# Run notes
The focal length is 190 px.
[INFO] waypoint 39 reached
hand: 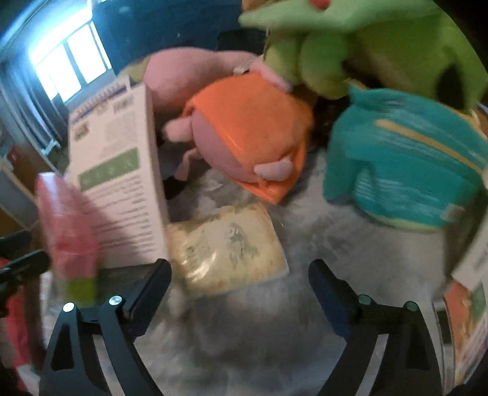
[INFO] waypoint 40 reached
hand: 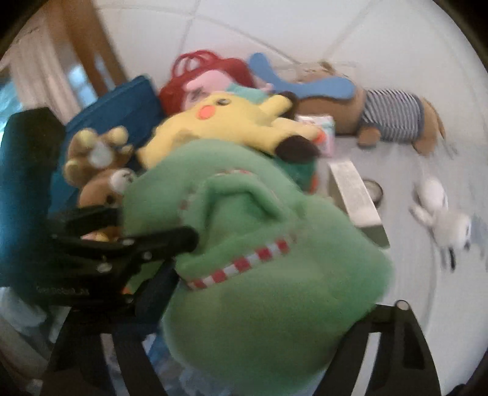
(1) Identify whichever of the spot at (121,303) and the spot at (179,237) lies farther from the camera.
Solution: the spot at (179,237)
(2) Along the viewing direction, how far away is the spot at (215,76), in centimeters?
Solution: about 31.4 centimetres
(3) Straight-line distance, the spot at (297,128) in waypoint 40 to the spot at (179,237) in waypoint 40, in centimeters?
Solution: about 26.4 centimetres
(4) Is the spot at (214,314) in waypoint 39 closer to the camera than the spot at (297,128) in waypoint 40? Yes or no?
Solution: yes
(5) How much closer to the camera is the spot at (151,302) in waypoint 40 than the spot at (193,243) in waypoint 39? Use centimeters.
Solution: 4.8 centimetres
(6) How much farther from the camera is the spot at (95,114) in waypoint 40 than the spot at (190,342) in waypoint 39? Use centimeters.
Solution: 21.2 centimetres
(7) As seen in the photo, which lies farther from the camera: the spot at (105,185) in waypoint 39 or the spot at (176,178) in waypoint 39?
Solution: the spot at (176,178) in waypoint 39
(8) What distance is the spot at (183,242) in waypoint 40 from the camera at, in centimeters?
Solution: about 9.9 centimetres
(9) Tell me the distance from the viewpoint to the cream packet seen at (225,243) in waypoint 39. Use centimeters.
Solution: about 11.6 centimetres
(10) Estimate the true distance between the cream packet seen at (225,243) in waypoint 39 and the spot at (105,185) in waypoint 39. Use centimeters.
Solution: about 11.6 centimetres
